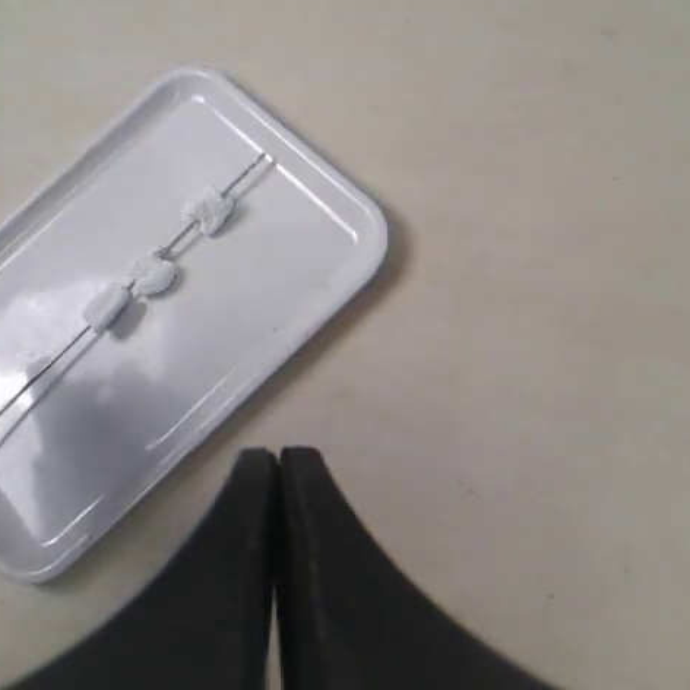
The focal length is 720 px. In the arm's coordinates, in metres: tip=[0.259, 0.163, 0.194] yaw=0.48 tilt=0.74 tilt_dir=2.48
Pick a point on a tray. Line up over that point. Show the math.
Tray: pixel (136, 396)
Going straight down, the gripper lands at: (442, 524)
Error right in the image ≈ -0.151 m
Error up in the image ≈ 0.061 m
Image right, in the arm's axes = (cos(yaw), sin(yaw)) = (cos(0.48), sin(0.48)) = (0.887, 0.462)
Image up, in the arm's axes = (-sin(yaw), cos(yaw)) = (-0.462, 0.887)
Move = error right · image right + error up · image up = -0.151 · (0.887, 0.462) + 0.061 · (-0.462, 0.887) = (-0.162, -0.016) m
New position = tip + move = (0.259, 0.163) + (-0.162, -0.016) = (0.097, 0.147) m
Distance to move = √((-0.162)² + (-0.016)²) = 0.163 m
Lined up to begin with (within 0.02 m)? 0.163 ≥ 0.02, so no
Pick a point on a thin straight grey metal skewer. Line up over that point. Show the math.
Thin straight grey metal skewer: pixel (176, 240)
Going straight down, the gripper lands at: (442, 524)
Error right in the image ≈ -0.137 m
Error up in the image ≈ 0.147 m
Image right, in the arm's axes = (cos(yaw), sin(yaw)) = (cos(0.48), sin(0.48)) = (0.887, 0.462)
Image up, in the arm's axes = (-sin(yaw), cos(yaw)) = (-0.462, 0.887)
Move = error right · image right + error up · image up = -0.137 · (0.887, 0.462) + 0.147 · (-0.462, 0.887) = (-0.189, 0.067) m
New position = tip + move = (0.259, 0.163) + (-0.189, 0.067) = (0.070, 0.230) m
Distance to move = √((-0.189)² + 0.067²) = 0.201 m
Lined up to begin with (within 0.02 m)? 0.201 ≥ 0.02, so no
